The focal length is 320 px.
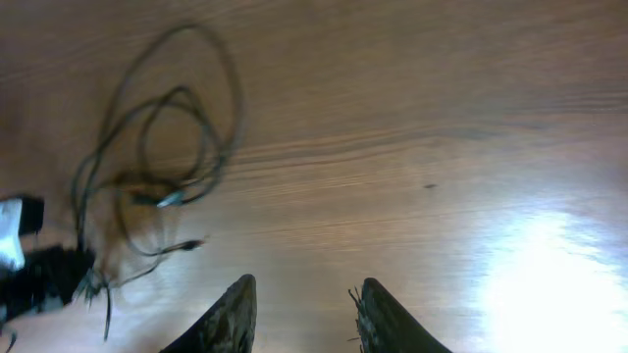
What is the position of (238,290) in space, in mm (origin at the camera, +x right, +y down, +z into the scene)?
(-18, 29, 80)

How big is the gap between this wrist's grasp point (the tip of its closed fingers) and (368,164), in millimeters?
257

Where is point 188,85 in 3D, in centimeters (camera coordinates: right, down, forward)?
(-14.1, -10.4, 36.6)

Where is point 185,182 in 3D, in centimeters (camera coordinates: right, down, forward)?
(-15.6, 0.9, 39.5)

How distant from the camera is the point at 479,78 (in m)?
0.298

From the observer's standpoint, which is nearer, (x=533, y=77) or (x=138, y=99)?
(x=533, y=77)

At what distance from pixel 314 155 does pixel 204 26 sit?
0.185 m

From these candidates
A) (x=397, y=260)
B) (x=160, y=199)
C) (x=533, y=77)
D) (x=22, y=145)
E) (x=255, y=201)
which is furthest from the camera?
(x=22, y=145)

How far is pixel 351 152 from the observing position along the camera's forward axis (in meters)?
0.341

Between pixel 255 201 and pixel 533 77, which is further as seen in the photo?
pixel 255 201

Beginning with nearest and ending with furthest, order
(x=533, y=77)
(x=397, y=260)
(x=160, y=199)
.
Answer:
(x=533, y=77) < (x=397, y=260) < (x=160, y=199)

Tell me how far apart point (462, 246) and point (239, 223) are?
255 mm

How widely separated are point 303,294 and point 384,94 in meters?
0.254

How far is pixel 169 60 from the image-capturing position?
36.5cm

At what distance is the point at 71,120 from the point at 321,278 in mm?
384

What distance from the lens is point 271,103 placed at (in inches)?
13.73

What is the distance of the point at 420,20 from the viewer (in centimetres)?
29.9

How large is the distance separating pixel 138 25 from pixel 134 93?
78mm

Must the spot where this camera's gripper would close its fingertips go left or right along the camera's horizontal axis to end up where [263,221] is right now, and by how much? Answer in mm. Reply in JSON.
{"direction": "left", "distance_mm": 57}

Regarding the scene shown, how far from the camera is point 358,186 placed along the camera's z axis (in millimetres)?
347

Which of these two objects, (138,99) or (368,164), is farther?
(138,99)

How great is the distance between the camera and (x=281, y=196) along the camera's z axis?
37.1 centimetres

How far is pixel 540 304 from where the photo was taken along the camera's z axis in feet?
1.090

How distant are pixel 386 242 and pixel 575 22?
0.266 metres

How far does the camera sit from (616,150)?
287mm

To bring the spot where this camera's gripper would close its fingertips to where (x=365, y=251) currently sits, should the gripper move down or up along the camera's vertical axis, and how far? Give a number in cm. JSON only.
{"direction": "down", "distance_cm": 5.2}

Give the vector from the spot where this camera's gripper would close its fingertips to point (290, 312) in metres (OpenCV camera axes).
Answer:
(-0.026, 0.139, 0.309)
